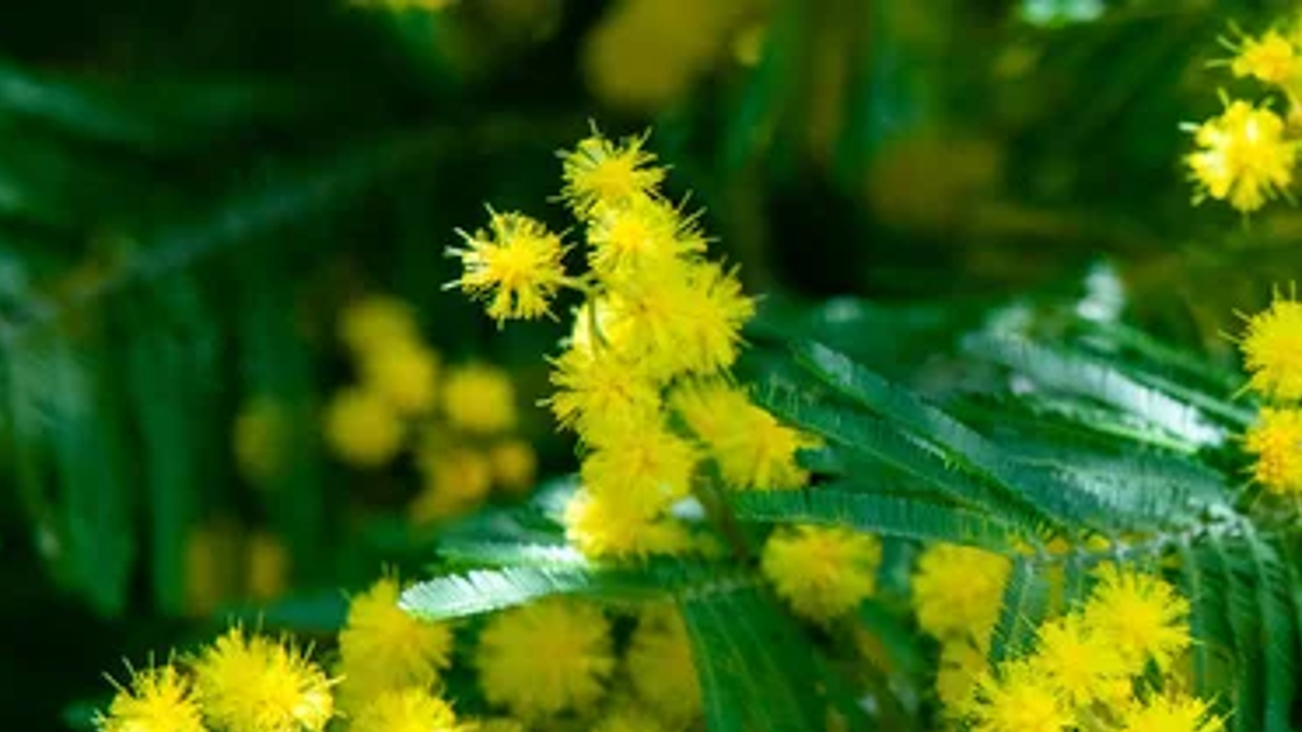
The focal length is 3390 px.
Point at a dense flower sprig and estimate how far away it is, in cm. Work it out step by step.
Position in the image: (638, 355)
Endpoints: (565, 159), (813, 614)
Size in pixels = √((813 − 565)² + (614 − 159)²) = 518 px
True size ≈ 2.9 cm
Depth = focal length × true size / size in pixels = 3390 × 2.9 / 518 = 19.0 cm
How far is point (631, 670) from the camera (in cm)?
20.0
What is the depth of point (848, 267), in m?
0.281
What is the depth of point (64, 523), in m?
0.248
